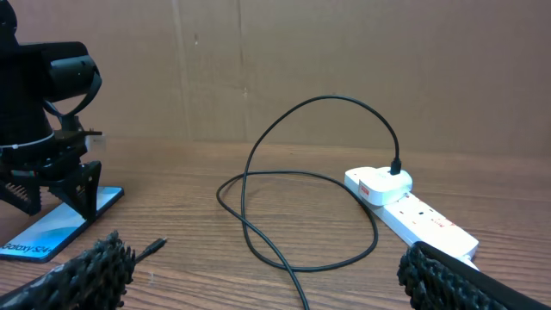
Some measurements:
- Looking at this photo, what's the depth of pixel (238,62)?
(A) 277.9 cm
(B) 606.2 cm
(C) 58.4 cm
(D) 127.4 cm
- C
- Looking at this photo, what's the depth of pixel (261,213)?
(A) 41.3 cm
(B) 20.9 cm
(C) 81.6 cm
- A
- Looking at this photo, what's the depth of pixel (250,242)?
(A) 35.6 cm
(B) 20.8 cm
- A
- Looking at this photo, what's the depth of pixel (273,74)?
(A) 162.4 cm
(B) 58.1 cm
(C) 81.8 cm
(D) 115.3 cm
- B
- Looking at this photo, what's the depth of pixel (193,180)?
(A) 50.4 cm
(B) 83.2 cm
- A
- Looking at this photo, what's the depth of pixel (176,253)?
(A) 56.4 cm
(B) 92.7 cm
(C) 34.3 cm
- C
